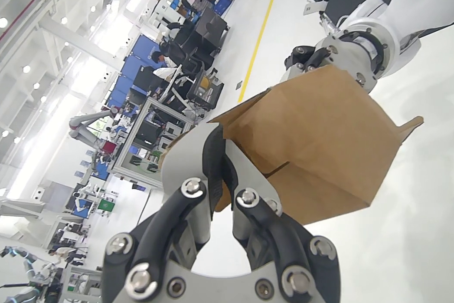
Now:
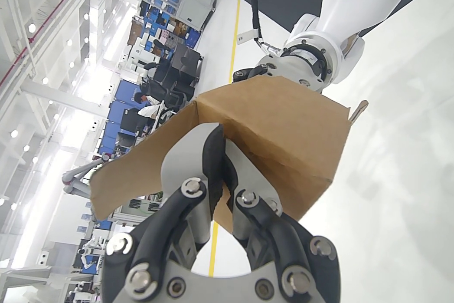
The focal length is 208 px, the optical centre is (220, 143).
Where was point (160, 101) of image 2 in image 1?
[177, 65]
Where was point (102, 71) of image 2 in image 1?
[122, 21]
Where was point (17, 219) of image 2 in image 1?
[18, 153]
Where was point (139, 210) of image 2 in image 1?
[139, 168]
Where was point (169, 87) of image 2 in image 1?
[189, 52]
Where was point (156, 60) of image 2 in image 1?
[180, 21]
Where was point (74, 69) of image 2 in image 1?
[95, 14]
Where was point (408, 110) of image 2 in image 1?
[439, 124]
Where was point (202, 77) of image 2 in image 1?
[224, 49]
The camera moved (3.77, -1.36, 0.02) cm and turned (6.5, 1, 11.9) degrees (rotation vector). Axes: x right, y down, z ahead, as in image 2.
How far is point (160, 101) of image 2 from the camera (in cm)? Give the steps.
In image 1: (177, 65)
Lens distortion: small
Corrected for the turn = (177, 65) rotated by (-6.5, -1, -11.9) degrees = (162, 101)
Disparity in x = 162 - 160 = 2 px, too small to triangulate
Depth: about 378.2 cm
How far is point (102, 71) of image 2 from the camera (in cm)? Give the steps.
In image 1: (122, 21)
Lens distortion: small
Corrected for the turn = (122, 21) rotated by (-6.5, -1, -11.9) degrees = (103, 71)
Disparity in x = 103 - 102 = 1 px, too small to triangulate
Depth: about 830.6 cm
